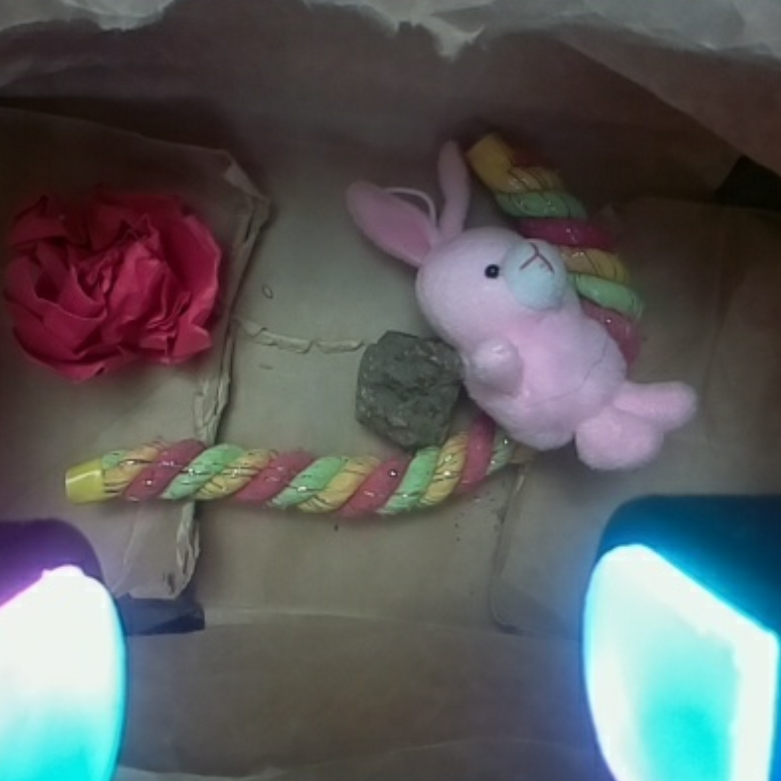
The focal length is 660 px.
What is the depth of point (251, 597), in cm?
21.7
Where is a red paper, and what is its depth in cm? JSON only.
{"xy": [110, 273], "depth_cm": 17.2}
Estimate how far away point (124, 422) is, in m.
0.216
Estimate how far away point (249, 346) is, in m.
0.216
